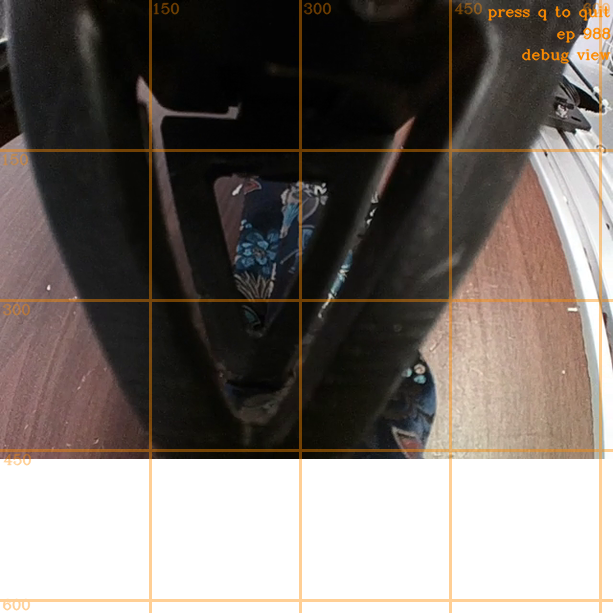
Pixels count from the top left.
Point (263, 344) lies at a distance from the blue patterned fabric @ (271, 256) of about 53 millimetres.
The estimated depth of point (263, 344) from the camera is 82 millimetres.
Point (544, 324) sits 115 millimetres from the camera.
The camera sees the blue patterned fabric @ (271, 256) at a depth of 131 millimetres.
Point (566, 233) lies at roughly 144 millimetres from the camera.
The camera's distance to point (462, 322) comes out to 120 millimetres.
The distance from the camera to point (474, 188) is 27 millimetres.
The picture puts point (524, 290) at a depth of 126 millimetres.
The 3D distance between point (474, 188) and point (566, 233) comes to 173 millimetres.
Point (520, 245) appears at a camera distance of 141 millimetres.
